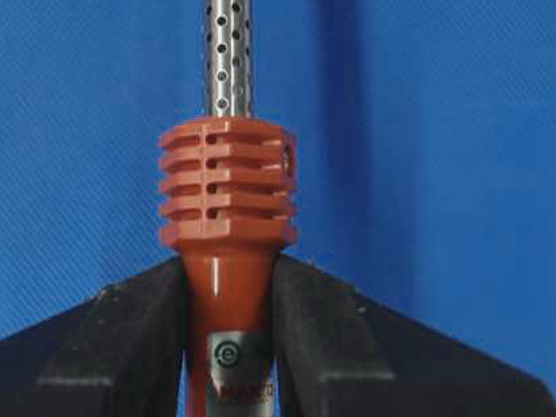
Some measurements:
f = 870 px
Which one is less deep in the scene, point (x=203, y=401) or point (x=43, y=186)? Tell me briefly.
=> Of point (x=203, y=401) and point (x=43, y=186), the lower depth value goes to point (x=203, y=401).
Give a pixel on the soldering iron, and its distance along the optical axis in millimeters. Answer 'unknown' if you can't see it.
=> (x=227, y=199), 151 mm
What is the depth value of point (x=382, y=171)? Tell me briefly.
=> Point (x=382, y=171) has a depth from the camera of 212 mm.
